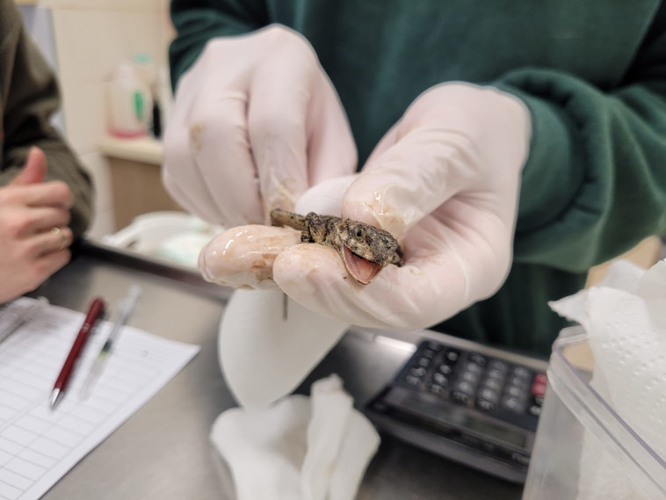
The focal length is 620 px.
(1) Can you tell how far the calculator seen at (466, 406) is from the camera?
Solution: 474 millimeters
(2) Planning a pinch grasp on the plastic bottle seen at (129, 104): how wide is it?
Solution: 84 millimeters
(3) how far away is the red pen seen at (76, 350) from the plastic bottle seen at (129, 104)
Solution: 872 millimeters
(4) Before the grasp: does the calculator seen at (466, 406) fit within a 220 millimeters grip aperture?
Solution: Yes
